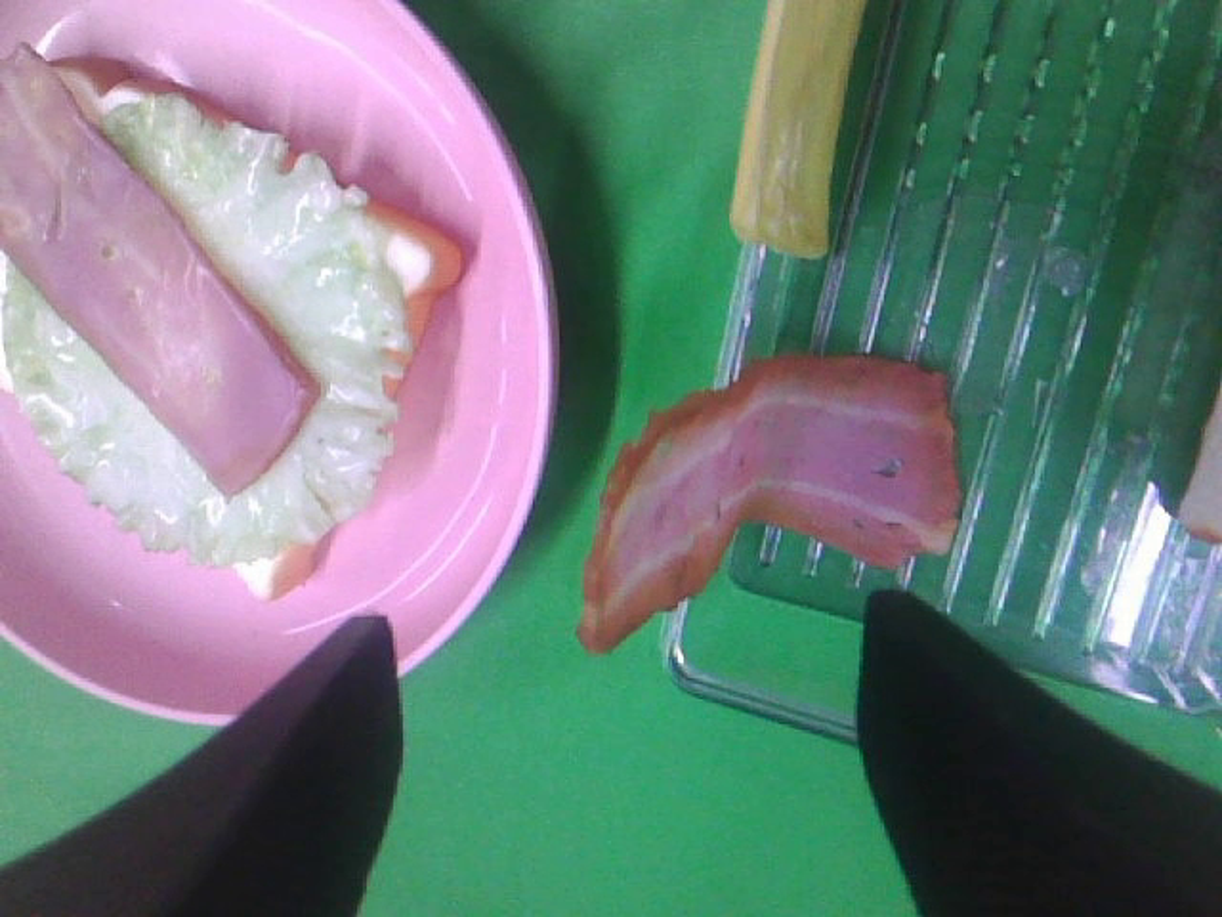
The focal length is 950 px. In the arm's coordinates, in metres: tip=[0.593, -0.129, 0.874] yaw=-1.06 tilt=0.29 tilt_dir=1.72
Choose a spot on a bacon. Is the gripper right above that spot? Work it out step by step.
Bacon: at (90, 234)
Where the gripper would land: (694, 508)
Gap right in the image ≈ -0.163 m
Gap up in the image ≈ 0.043 m
Image right, in the arm's axes = (cos(yaw), sin(yaw)) = (cos(-1.06), sin(-1.06)) = (0.489, -0.872)
Image up, in the arm's axes = (-sin(yaw), cos(yaw)) = (0.872, 0.489)
Move = gap right · image right + gap up · image up = -0.163 · (0.489, -0.872) + 0.043 · (0.872, 0.489) = (-0.042, 0.163) m
Target = tip + move = (0.593, -0.129) + (-0.042, 0.163) = (0.551, 0.034) m
Length of the move = √((-0.042)² + 0.163²) = 0.168 m
Lined up (within 0.02 m)? 0.168 ≥ 0.02, so no
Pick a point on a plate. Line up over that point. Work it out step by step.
Plate: at (163, 635)
Where the gripper would land: (694, 508)
Gap right in the image ≈ -0.162 m
Gap up in the image ≈ -0.072 m
Image right, in the arm's axes = (cos(yaw), sin(yaw)) = (cos(-1.06), sin(-1.06)) = (0.489, -0.872)
Image up, in the arm's axes = (-sin(yaw), cos(yaw)) = (0.872, 0.489)
Move = gap right · image right + gap up · image up = -0.162 · (0.489, -0.872) + (-0.072) · (0.872, 0.489) = (-0.142, 0.106) m
Target = tip + move = (0.593, -0.129) + (-0.142, 0.106) = (0.451, -0.023) m
Length of the move = √((-0.142)² + 0.106²) = 0.177 m
Lined up already (within 0.02 m)? 0.177 ≥ 0.02, so no
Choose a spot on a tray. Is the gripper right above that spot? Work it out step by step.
Tray: at (1028, 199)
Where the gripper would land: (694, 508)
Gap right in the image ≈ 0.063 m
Gap up in the image ≈ 0.054 m
Image right, in the arm's axes = (cos(yaw), sin(yaw)) = (cos(-1.06), sin(-1.06)) = (0.489, -0.872)
Image up, in the arm's axes = (-sin(yaw), cos(yaw)) = (0.872, 0.489)
Move = gap right · image right + gap up · image up = 0.063 · (0.489, -0.872) + 0.054 · (0.872, 0.489) = (0.078, -0.029) m
Target = tip + move = (0.593, -0.129) + (0.078, -0.029) = (0.671, -0.158) m
Length of the move = √(0.078² + (-0.029)²) = 0.083 m
Lined up (within 0.02 m)? 0.083 ≥ 0.02, so no
